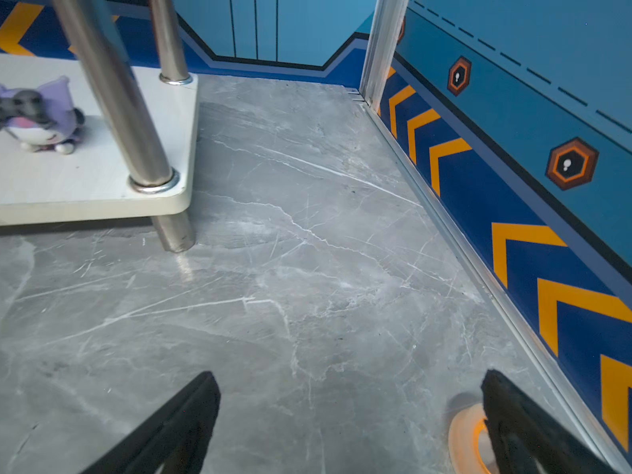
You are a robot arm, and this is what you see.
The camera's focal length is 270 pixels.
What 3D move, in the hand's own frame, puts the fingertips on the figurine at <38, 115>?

19.3 centimeters left, then 7.5 centimeters up, then 11.2 centimeters forward

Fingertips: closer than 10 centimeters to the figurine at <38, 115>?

Nope

